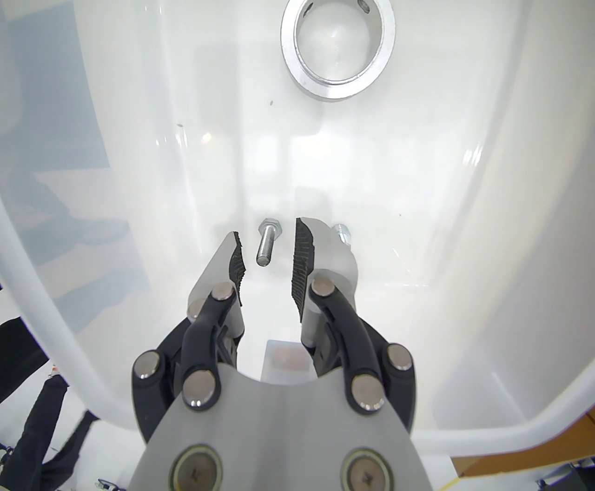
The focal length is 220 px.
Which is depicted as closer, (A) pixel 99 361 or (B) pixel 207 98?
(A) pixel 99 361

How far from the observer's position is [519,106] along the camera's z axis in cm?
10.9

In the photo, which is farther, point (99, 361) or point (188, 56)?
point (188, 56)

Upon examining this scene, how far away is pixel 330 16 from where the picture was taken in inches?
3.91

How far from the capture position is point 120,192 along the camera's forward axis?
0.15 m

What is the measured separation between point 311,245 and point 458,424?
0.10m

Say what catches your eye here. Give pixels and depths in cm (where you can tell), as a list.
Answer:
- ring [335, 91]
- bolt [265, 246]: 13.7 cm
- tray [488, 233]: 14.3 cm

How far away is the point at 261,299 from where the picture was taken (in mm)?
182

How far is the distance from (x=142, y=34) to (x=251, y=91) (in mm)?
61

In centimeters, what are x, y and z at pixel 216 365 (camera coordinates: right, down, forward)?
(-2.0, 3.7, 6.3)

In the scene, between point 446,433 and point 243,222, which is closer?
point 446,433

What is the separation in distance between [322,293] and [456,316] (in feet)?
0.54

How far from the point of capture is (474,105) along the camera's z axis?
0.11m

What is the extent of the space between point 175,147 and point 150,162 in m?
0.02

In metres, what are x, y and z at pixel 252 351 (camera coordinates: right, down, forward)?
(-0.033, 0.111, 0.214)

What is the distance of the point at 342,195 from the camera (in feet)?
0.46

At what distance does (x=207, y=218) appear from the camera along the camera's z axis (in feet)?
0.50

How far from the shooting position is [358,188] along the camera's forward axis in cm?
13.6
